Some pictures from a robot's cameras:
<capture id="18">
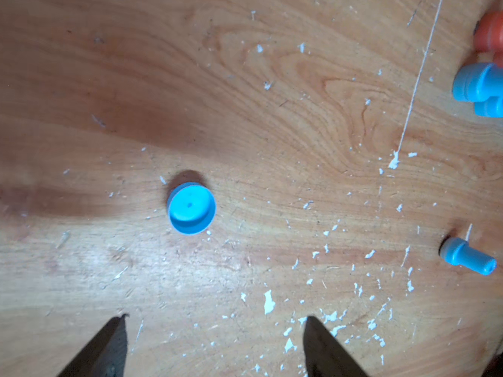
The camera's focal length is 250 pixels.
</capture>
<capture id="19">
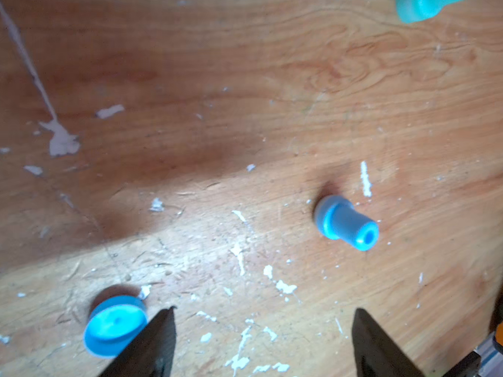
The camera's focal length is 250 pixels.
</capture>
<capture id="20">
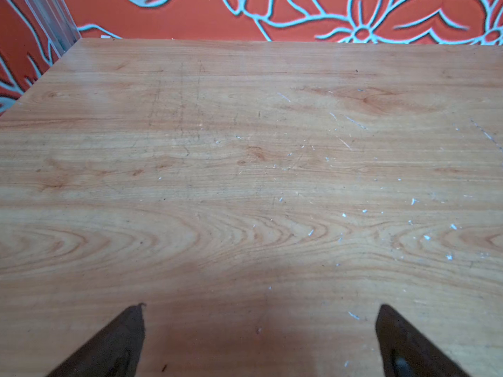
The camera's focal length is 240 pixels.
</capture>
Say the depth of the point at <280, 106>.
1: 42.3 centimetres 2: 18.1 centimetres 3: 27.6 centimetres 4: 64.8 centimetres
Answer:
3: 27.6 centimetres
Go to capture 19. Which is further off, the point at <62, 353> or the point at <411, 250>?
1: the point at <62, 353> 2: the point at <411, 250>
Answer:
2: the point at <411, 250>
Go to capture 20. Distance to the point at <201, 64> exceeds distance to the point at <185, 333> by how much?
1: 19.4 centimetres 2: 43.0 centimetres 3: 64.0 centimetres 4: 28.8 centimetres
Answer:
1: 19.4 centimetres
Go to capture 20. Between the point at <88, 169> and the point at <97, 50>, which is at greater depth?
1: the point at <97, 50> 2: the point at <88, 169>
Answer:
1: the point at <97, 50>
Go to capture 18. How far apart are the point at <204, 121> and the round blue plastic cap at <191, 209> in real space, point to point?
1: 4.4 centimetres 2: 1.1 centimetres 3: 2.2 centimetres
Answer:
1: 4.4 centimetres
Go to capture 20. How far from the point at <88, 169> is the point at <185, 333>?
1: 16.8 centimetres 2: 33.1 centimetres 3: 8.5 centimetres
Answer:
1: 16.8 centimetres
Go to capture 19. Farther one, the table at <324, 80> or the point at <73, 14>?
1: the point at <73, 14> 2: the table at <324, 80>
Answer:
2: the table at <324, 80>
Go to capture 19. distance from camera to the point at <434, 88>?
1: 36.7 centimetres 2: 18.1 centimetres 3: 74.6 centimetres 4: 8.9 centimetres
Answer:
2: 18.1 centimetres
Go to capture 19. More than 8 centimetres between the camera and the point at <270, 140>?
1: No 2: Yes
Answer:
2: Yes
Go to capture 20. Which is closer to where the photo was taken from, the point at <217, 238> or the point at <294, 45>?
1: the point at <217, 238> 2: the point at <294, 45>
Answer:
1: the point at <217, 238>
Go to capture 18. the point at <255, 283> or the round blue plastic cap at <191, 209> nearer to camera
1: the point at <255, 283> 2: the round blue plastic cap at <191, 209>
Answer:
2: the round blue plastic cap at <191, 209>
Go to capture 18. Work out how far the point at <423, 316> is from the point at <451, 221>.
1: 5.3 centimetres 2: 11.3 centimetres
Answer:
2: 11.3 centimetres
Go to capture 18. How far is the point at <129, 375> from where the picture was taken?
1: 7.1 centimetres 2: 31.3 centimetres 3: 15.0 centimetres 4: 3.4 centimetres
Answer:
3: 15.0 centimetres
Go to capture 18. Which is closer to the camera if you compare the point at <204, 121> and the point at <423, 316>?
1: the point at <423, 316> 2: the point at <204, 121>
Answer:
2: the point at <204, 121>
